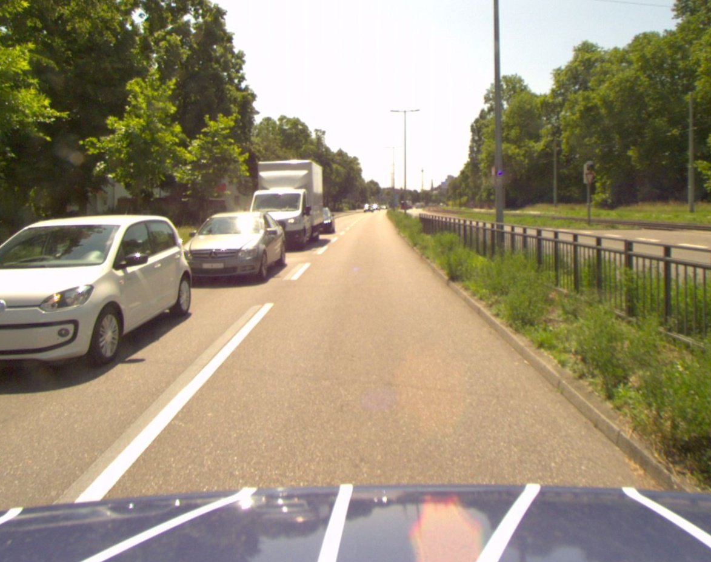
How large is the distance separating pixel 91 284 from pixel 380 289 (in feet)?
19.7

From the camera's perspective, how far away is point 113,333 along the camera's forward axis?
18.9 feet

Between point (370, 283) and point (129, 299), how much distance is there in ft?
20.0

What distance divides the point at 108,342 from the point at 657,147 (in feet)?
213

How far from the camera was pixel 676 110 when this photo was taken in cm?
5872

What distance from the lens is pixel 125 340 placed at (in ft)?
19.6

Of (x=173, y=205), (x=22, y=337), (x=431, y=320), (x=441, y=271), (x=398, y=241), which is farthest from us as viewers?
(x=173, y=205)

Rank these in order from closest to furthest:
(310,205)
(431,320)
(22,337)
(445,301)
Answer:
1. (22,337)
2. (431,320)
3. (445,301)
4. (310,205)

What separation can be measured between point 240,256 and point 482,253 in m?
5.45

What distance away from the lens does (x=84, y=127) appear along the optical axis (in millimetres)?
24070

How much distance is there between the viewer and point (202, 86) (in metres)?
35.5

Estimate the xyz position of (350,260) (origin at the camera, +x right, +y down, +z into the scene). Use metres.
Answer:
(-0.16, -0.61, 15.82)

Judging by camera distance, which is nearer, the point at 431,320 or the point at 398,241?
the point at 431,320

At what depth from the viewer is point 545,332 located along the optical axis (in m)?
6.43

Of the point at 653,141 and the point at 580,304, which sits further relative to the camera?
the point at 653,141

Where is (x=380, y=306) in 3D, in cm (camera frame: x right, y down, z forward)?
(37, 38, 895)

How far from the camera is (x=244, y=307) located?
9178mm

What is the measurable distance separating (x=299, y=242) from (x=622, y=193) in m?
56.5

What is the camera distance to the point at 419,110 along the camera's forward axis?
41.4m

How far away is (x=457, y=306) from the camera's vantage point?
8.87 m

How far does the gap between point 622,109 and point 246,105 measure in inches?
1829

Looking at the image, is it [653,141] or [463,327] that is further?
[653,141]

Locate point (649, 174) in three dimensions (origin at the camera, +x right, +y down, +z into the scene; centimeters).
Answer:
(3333, -1218, 6226)
